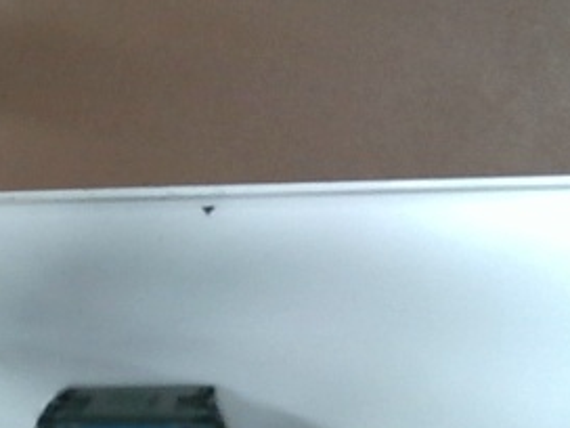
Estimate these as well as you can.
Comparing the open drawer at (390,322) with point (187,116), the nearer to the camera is the open drawer at (390,322).
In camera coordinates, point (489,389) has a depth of 0.164 meters.
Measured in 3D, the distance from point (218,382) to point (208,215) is 0.035 meters.
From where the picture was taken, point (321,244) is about 0.162 meters away.
